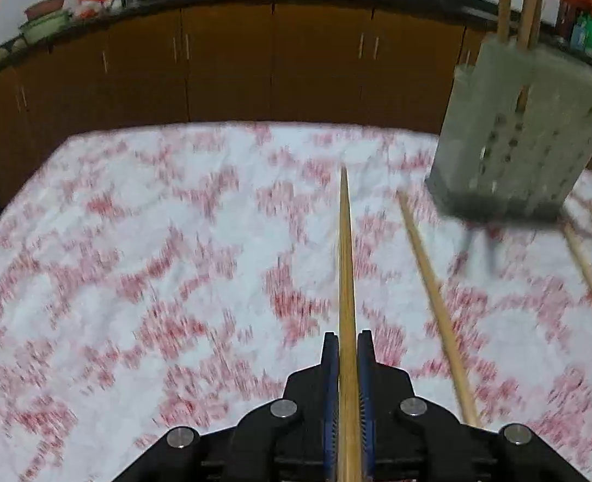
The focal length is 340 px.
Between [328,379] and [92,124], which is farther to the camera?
[92,124]

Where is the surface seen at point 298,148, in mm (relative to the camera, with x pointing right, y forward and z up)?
(1, 322, 91)

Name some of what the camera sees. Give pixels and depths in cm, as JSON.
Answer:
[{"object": "pale green perforated holder", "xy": [518, 144], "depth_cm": 19.8}, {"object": "wooden chopstick", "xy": [347, 285], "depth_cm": 15.5}]

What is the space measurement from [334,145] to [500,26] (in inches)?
8.07

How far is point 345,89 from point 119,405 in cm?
139.7

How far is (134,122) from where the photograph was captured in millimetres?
1457

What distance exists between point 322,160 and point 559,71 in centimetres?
21.7

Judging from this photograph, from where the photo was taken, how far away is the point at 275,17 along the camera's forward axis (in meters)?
1.11

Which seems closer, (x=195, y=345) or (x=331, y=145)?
(x=195, y=345)

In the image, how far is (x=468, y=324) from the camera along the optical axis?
177mm

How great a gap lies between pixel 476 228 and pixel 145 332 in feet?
0.82

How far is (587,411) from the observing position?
123 mm

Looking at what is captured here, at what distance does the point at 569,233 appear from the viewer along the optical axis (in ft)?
0.78

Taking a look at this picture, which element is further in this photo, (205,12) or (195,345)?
(205,12)

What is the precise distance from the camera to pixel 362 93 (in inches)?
51.59

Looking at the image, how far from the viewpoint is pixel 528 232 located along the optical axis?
24.1 centimetres

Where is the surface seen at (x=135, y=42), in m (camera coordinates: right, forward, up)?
(-0.740, 1.175, 0.865)

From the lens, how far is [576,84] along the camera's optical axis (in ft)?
0.50
